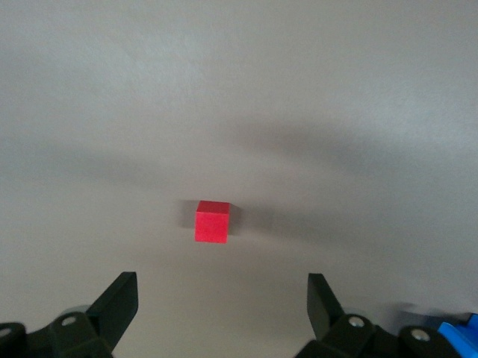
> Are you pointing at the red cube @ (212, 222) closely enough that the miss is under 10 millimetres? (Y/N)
N
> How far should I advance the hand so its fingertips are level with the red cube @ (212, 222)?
130 millimetres
